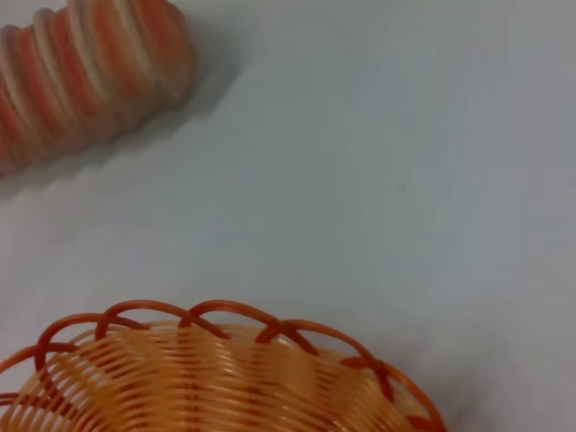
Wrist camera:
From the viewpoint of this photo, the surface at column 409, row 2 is 26.9 cm away.
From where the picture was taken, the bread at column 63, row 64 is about 25.6 cm away.
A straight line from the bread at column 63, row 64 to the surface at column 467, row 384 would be 20.8 cm long.
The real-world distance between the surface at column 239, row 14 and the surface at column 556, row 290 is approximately 18.8 cm.
